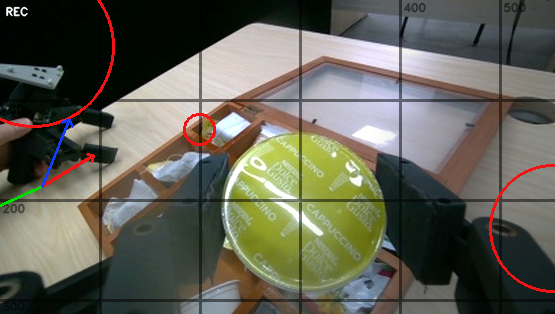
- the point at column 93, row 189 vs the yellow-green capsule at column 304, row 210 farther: The point at column 93, row 189
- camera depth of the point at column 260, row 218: 8.3 cm
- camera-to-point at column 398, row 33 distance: 186.1 cm
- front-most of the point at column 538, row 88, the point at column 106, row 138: The point at column 538, row 88
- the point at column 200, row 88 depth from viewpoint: 49.3 cm
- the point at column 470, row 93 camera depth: 32.7 cm
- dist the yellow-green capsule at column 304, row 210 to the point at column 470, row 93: 33.7 cm
